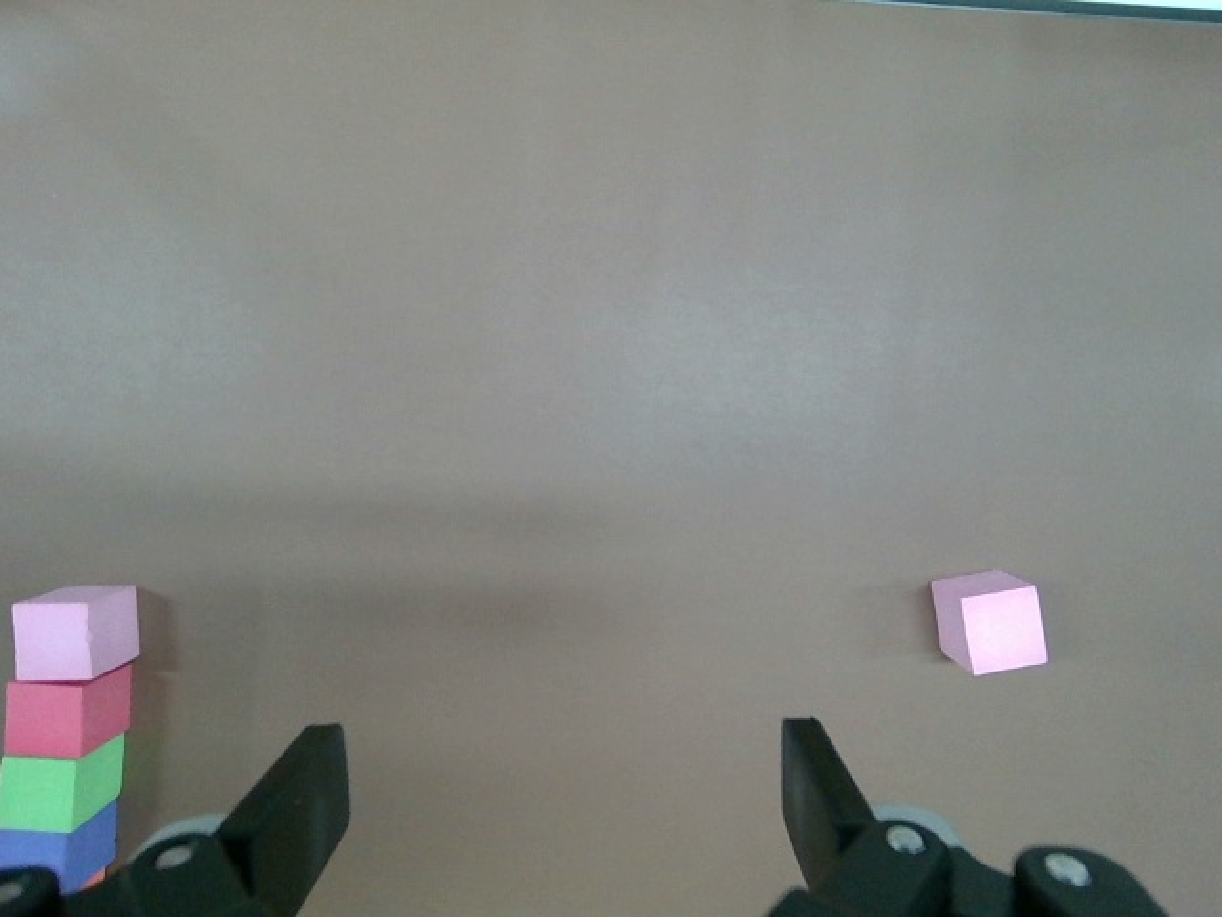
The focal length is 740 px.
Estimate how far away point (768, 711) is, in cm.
63.5
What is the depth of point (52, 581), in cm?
63.7
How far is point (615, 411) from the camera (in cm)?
62.1
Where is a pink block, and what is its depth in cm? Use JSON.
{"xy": [52, 717], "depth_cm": 58.1}
